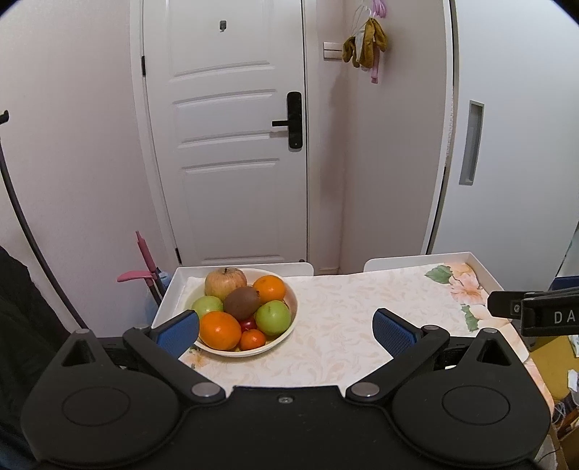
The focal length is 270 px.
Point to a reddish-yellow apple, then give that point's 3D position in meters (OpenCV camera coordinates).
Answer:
(225, 282), at (-0.098, 0.052, 0.431)

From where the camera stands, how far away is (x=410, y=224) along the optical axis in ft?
2.161

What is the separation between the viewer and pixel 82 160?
2.319 feet

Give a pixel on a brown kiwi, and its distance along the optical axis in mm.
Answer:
(241, 303), 388 mm

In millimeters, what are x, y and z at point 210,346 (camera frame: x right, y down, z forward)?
(-105, 135, 352)

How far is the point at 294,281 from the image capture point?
524 millimetres

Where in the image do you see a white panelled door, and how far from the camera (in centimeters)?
[232, 145], 120.0 centimeters

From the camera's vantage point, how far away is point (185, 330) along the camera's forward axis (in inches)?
4.99

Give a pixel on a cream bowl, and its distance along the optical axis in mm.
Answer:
[286, 334], 376 mm

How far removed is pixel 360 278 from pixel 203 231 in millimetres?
1108

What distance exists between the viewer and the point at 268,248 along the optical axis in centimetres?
152.6

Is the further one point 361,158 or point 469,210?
point 361,158

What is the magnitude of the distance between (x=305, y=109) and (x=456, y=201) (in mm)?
850

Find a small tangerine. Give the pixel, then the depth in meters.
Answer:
(252, 339), 0.367 meters

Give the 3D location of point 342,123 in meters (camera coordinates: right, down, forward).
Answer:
(0.270, -0.601, 1.161)

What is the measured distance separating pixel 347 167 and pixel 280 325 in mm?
1045

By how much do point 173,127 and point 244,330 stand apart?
1134 millimetres

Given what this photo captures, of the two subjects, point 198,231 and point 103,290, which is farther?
point 198,231

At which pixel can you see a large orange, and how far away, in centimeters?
(220, 330), 35.1 centimeters

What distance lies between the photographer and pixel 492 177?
504 mm

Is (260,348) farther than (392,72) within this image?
No

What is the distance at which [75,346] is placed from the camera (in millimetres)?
70

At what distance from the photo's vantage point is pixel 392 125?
2.247 ft
